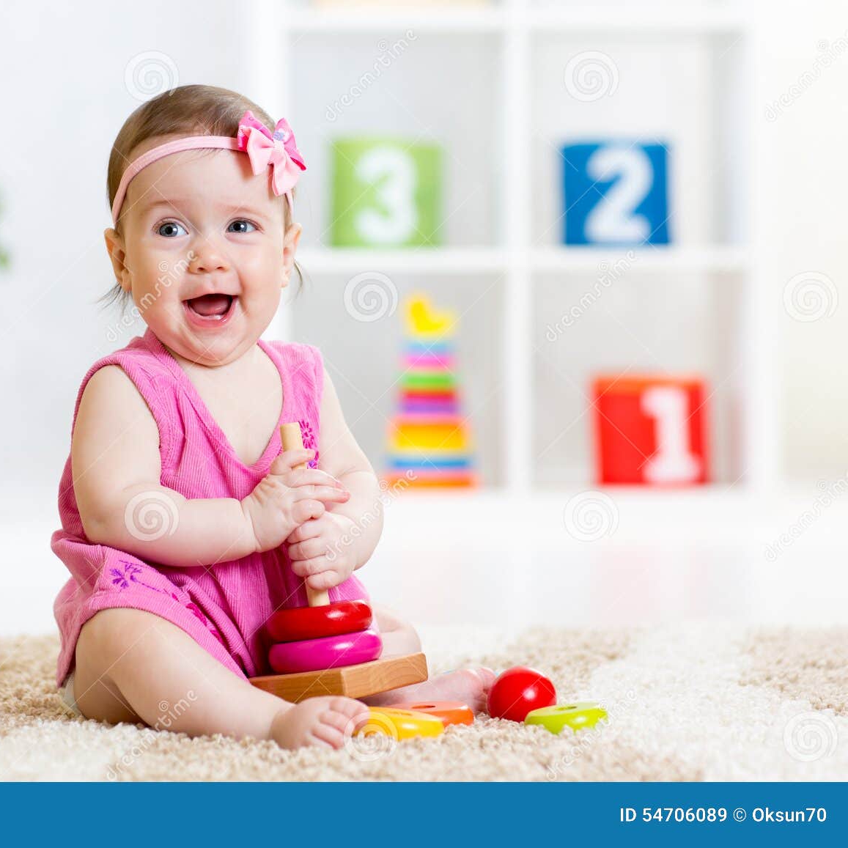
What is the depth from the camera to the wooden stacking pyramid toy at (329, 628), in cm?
225.7
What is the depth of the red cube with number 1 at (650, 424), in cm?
397.0
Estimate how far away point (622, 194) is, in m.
3.97
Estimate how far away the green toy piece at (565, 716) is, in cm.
216.8
